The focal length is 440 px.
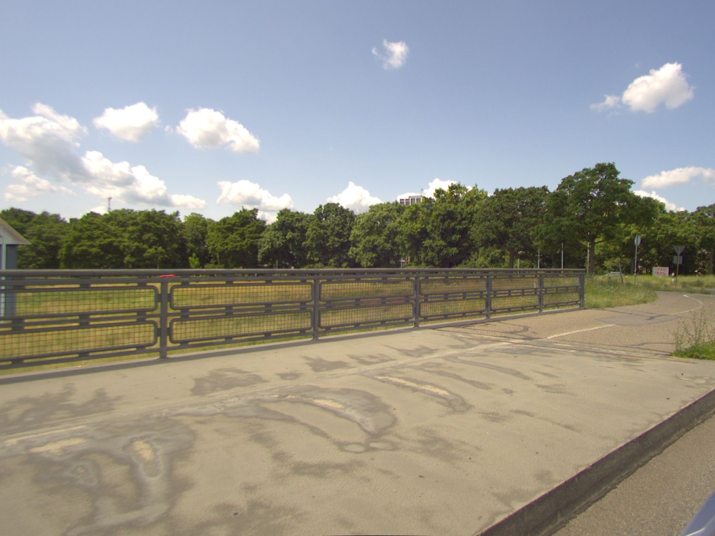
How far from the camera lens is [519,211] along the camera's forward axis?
46.3 meters

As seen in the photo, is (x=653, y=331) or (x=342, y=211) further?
(x=342, y=211)

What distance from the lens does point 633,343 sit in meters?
7.02

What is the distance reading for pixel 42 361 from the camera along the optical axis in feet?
105

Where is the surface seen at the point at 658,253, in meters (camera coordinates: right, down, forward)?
(53.96, -2.41, 76.93)

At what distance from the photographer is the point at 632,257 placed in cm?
7728

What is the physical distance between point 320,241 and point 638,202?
166ft

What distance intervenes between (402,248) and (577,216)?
2657 cm

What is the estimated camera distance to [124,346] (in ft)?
94.1

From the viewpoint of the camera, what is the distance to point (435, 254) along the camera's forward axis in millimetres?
55507

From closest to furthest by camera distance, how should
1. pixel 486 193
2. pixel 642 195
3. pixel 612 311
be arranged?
pixel 612 311 → pixel 642 195 → pixel 486 193

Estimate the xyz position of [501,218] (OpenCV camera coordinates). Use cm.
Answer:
(1547, -510, 4687)

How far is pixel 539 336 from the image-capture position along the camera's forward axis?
7498 millimetres

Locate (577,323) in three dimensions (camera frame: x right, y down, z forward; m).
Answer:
(4.51, 1.10, 8.89)

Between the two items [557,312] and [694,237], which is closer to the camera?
[557,312]

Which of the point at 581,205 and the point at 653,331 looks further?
the point at 581,205

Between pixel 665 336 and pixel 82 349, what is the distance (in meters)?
36.3

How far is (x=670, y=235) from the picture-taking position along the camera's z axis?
6608 centimetres

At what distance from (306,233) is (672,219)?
190 feet

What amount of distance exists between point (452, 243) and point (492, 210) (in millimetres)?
8248

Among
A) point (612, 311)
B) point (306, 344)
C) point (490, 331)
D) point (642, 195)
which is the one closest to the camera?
point (490, 331)

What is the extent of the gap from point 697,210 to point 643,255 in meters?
11.5

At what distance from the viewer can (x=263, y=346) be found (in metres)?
20.8
